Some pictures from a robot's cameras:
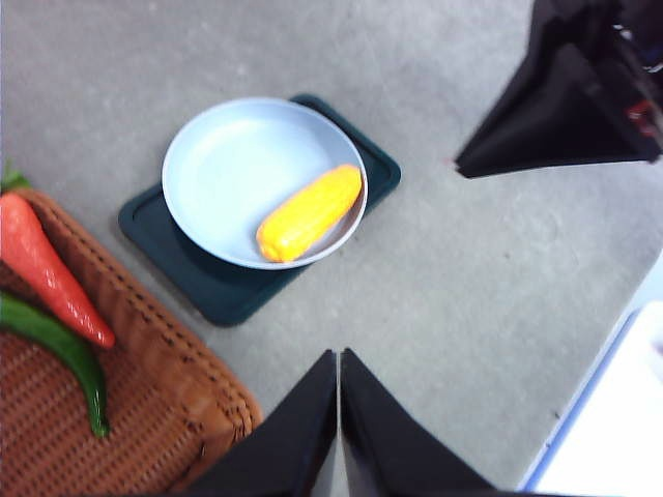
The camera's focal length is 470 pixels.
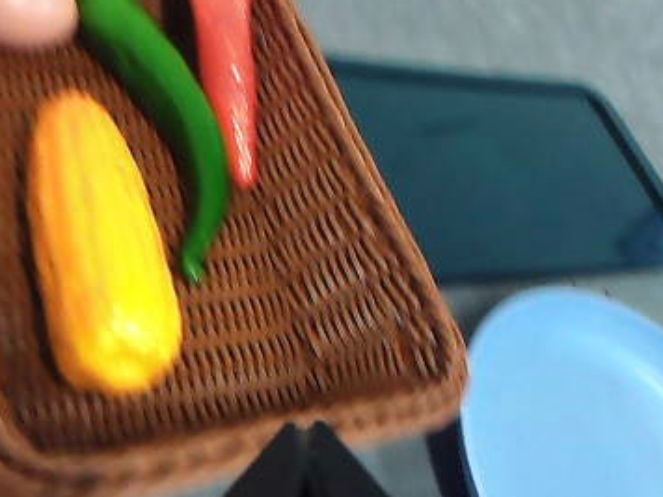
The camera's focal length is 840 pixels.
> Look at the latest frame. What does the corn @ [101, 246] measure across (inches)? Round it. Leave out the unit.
2
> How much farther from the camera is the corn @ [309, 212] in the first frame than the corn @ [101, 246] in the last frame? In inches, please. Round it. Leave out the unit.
6
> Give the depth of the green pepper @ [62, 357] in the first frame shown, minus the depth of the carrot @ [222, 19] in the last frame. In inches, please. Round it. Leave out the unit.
-2
